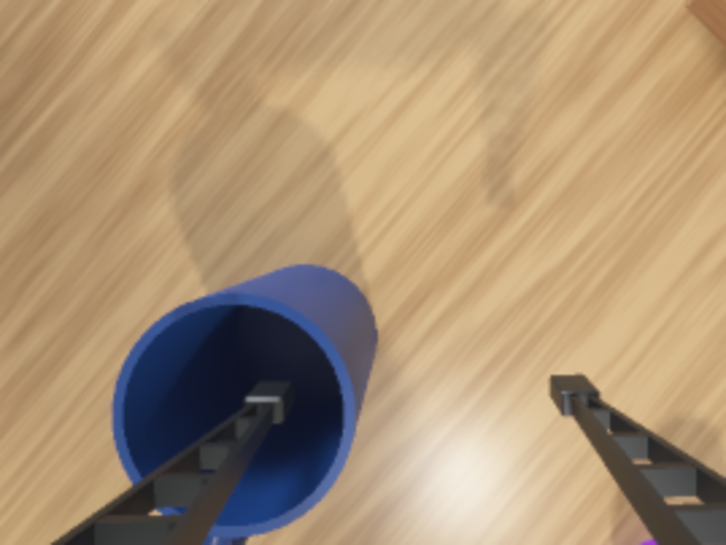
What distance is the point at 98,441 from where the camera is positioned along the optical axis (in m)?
0.281

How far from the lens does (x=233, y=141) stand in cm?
26.4

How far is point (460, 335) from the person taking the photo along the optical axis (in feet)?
0.862

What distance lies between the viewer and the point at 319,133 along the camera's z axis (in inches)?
10.23

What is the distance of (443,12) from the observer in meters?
0.250

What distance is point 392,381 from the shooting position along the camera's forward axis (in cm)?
26.7

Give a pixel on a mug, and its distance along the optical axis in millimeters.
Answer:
(225, 368), 249 millimeters

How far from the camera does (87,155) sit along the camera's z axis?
0.885 ft

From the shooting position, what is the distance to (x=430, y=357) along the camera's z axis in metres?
0.265
